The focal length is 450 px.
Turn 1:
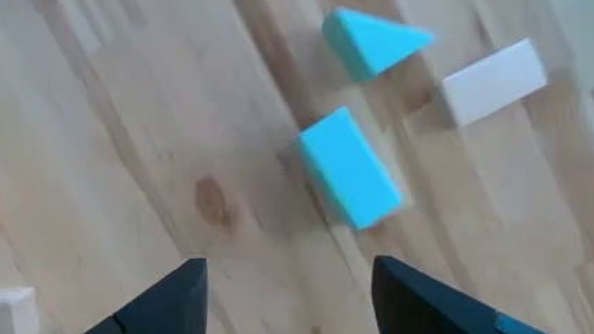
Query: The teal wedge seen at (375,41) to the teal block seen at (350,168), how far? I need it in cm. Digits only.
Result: 6.9
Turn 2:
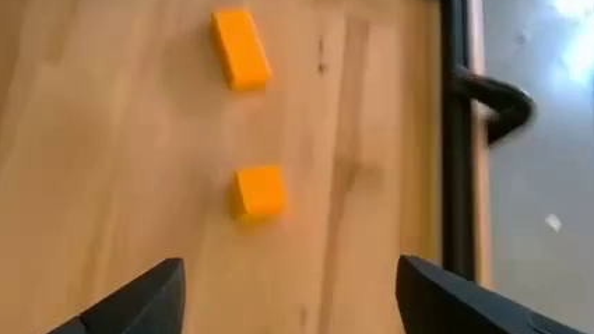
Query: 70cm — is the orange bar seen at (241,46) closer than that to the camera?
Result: Yes.
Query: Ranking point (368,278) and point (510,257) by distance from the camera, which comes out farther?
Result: point (510,257)
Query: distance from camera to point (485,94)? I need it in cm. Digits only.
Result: 38.8
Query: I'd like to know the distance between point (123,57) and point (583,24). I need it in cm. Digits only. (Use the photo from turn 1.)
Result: 28.3
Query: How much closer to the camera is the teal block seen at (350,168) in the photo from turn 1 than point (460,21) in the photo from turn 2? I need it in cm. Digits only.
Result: 18.9
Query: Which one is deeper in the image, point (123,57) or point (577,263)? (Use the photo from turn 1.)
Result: point (577,263)
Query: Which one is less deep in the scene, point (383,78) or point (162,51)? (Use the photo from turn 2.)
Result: point (162,51)
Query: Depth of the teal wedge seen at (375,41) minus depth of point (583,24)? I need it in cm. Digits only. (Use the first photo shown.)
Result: -5.7
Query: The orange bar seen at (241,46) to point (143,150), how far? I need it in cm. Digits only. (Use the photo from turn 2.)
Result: 10.7
